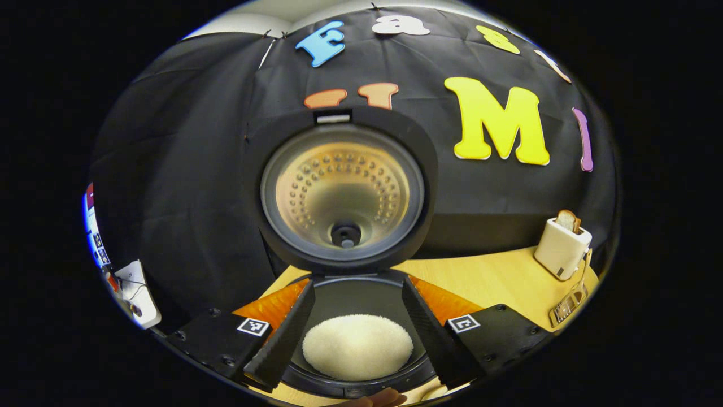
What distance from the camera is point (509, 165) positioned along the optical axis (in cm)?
34.9

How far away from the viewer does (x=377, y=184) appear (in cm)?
18.8

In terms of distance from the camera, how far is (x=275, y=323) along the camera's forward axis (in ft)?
0.234

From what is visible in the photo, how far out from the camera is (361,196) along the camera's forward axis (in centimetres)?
19.4

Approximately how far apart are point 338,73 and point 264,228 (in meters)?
0.595

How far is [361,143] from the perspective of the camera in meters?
0.159

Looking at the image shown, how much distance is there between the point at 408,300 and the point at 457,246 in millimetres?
452

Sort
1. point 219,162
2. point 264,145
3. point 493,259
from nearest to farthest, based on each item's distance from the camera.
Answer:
point 264,145
point 493,259
point 219,162

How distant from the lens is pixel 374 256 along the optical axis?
9.25 inches

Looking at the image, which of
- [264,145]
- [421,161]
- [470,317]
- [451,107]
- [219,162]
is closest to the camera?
[470,317]

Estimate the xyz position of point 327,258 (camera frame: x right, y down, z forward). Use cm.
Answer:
(-4.3, 7.9, 22.6)

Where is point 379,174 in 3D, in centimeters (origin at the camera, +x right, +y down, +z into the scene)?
(2.0, -3.6, 18.2)

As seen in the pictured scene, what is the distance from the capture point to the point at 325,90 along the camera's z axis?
0.468 meters

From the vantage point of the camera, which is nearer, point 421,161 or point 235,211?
point 421,161

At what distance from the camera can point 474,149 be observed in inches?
14.90

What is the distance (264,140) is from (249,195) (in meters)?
0.070

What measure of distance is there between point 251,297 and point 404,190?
0.809m

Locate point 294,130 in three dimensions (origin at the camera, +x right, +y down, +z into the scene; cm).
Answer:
(-5.8, -7.5, 13.8)

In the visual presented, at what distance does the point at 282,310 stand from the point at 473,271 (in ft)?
1.649

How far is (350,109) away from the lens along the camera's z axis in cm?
13.4

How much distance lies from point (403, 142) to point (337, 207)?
104 millimetres

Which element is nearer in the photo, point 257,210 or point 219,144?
point 257,210
